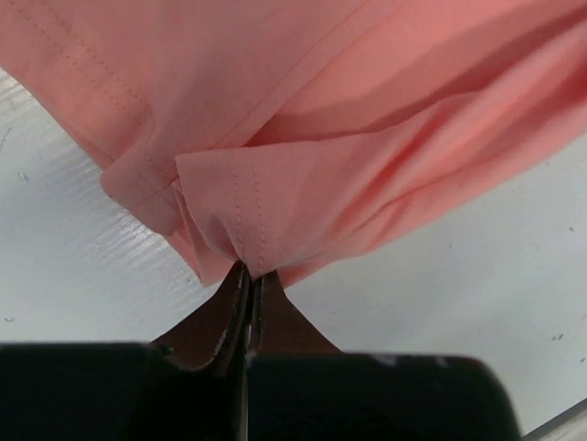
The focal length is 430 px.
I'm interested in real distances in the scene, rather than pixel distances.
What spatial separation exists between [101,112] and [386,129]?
109mm

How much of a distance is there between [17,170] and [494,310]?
25.7 centimetres

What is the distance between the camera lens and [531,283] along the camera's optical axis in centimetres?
25.7

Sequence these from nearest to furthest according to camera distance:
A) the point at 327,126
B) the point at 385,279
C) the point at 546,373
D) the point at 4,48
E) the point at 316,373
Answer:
the point at 316,373, the point at 4,48, the point at 327,126, the point at 385,279, the point at 546,373

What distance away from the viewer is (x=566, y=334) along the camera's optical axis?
289mm

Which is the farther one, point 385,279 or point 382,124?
point 385,279

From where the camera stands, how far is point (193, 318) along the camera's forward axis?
0.091 metres

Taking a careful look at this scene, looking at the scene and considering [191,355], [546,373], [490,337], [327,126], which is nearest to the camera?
[191,355]

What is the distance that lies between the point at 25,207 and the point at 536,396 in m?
0.343

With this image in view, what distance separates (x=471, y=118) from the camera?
17.7 centimetres

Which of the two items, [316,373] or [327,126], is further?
[327,126]

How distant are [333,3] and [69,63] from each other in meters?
0.094

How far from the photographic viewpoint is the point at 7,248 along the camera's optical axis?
162 mm

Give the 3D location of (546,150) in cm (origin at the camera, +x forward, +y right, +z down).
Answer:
(20.5, 12.0, -3.3)

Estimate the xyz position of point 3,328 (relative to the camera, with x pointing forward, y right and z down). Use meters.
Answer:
(0.175, -0.125, 0.047)

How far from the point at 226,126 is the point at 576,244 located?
218 millimetres

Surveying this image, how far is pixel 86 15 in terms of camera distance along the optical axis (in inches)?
5.41

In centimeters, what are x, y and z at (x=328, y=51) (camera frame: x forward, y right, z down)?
(15.8, 1.3, -6.3)

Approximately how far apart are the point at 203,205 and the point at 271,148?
1.32 inches

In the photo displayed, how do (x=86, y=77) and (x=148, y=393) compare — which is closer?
(x=148, y=393)

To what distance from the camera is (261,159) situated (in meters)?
0.161

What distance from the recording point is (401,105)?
173 millimetres

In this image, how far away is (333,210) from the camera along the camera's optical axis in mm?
172
